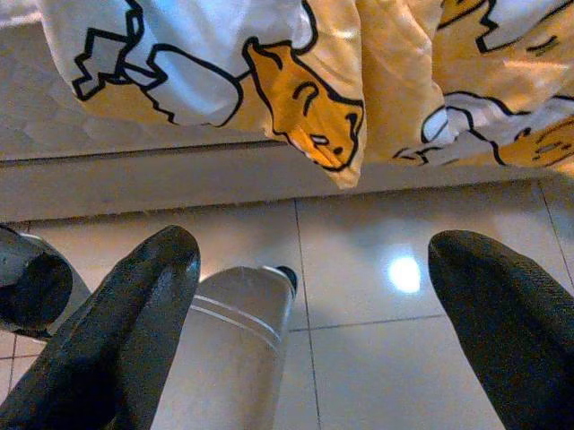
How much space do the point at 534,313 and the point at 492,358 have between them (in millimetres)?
18

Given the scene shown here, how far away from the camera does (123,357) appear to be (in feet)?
0.193

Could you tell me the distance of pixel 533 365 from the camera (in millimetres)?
65

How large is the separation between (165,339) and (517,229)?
30.10 inches

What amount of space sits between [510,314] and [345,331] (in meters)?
0.620

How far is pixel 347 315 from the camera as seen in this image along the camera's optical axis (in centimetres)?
66.4

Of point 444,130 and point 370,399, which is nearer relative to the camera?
point 444,130

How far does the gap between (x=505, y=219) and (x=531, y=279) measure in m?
0.723

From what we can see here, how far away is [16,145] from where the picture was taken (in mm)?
457

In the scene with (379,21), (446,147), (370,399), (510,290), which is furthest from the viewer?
(370,399)

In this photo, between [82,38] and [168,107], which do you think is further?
[168,107]

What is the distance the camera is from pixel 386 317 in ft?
2.170

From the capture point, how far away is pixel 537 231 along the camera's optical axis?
27.02 inches

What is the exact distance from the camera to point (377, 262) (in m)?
0.685

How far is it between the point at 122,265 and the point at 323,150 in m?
0.292

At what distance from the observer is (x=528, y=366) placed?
66 mm

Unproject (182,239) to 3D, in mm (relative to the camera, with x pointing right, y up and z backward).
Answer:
(-27, -7, -93)

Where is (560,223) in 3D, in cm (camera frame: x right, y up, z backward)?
(51.5, -1.8, -69.1)

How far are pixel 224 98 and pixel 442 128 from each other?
0.739 ft

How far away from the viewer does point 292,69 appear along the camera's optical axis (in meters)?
0.312

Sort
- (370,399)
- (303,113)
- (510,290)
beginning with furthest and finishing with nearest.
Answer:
(370,399)
(303,113)
(510,290)

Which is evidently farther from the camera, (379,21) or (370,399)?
(370,399)

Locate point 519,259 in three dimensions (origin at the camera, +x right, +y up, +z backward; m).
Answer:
(0.048, -0.009, -0.075)
